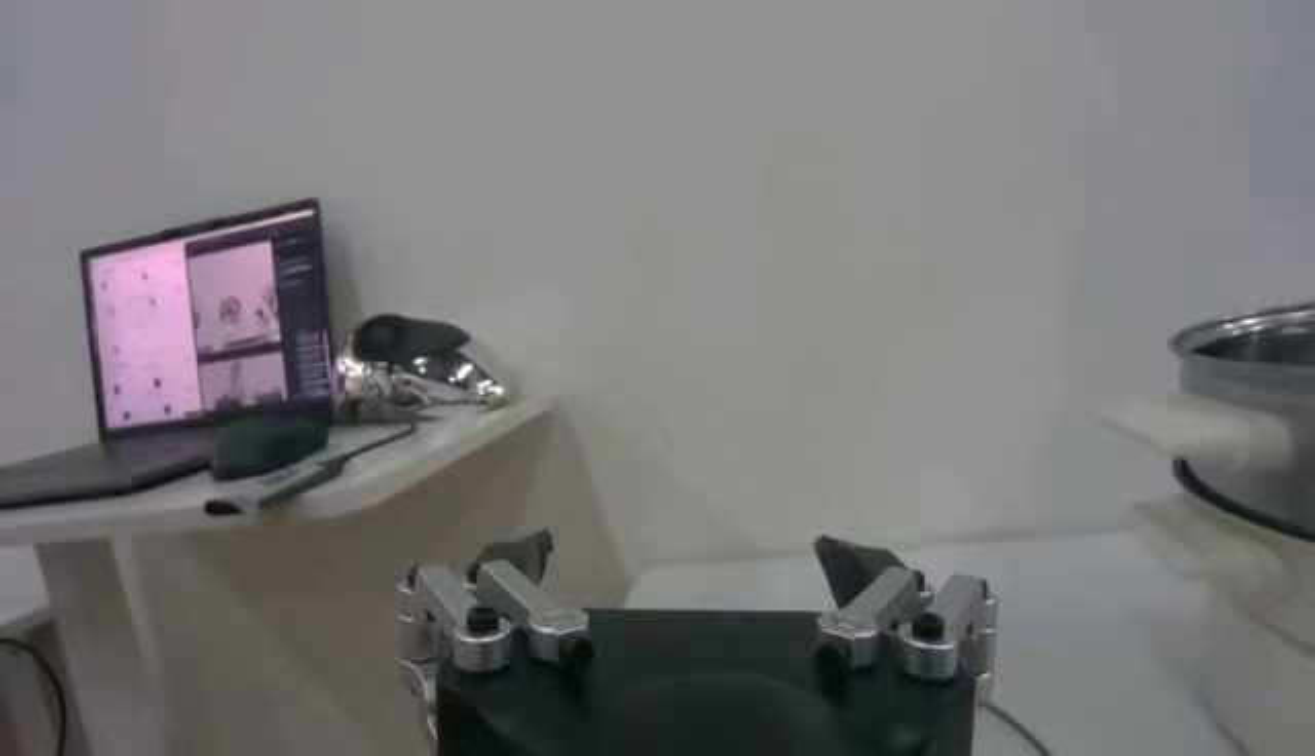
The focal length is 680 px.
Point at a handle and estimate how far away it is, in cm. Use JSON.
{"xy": [1198, 428], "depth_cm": 30.0}
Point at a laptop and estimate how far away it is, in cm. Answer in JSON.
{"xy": [208, 292], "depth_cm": 85.1}
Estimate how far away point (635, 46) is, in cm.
70.3
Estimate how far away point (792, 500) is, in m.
0.714
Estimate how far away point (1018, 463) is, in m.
0.655
